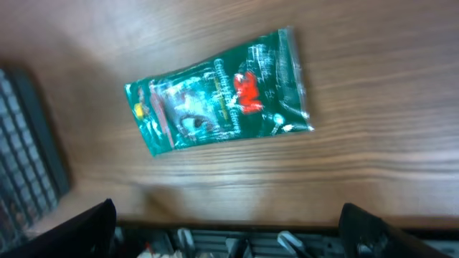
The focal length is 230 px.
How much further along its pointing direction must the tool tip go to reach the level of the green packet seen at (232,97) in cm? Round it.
26
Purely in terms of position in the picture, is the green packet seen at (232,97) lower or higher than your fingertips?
higher
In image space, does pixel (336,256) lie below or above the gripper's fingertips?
below
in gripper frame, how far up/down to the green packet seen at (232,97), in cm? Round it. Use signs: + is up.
-3
